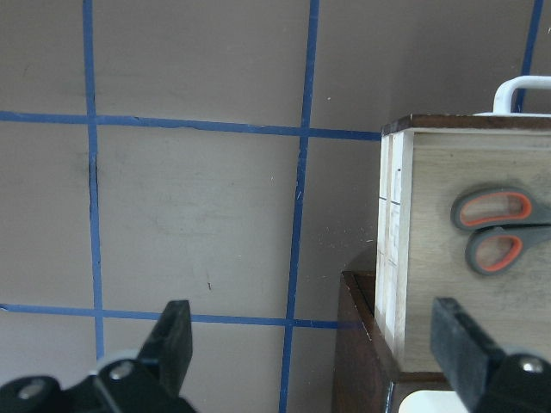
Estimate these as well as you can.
Distance from the claw tips to the handle @ (527,82) is estimated at 27.2 cm.
Distance from the claw tips to the scissors @ (510,223) is estimated at 27.6 cm.
